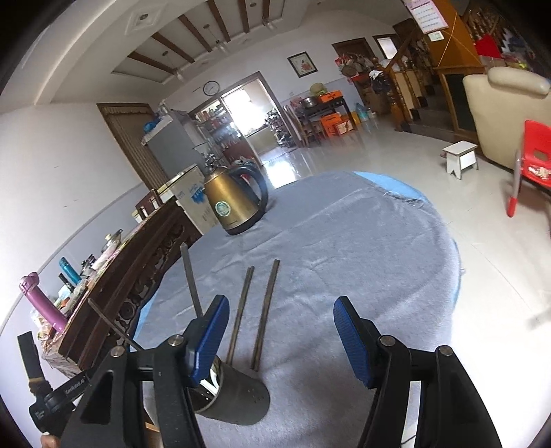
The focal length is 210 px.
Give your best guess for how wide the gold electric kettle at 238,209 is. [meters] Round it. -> 0.19 m.
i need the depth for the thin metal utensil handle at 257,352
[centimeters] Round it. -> 30 cm.
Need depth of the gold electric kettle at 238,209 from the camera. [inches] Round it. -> 25 in.
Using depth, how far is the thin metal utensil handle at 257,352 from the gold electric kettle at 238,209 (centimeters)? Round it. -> 45 cm.
